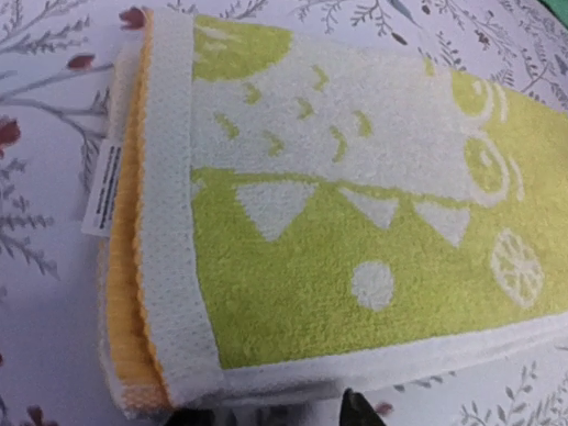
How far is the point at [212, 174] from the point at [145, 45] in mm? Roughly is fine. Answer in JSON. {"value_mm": 61}
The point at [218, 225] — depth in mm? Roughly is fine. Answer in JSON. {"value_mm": 101}
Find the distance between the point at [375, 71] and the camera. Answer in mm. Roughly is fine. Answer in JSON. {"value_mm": 147}
